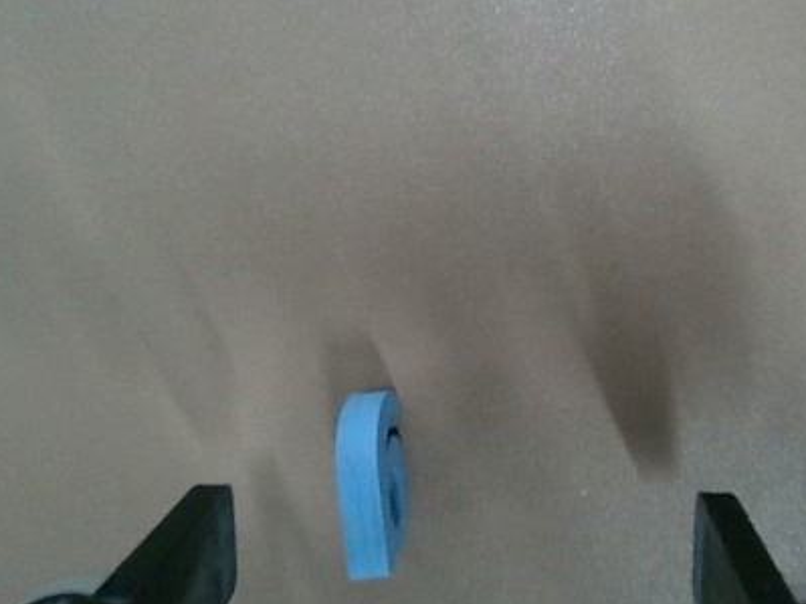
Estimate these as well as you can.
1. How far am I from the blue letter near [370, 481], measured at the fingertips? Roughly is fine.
3 centimetres
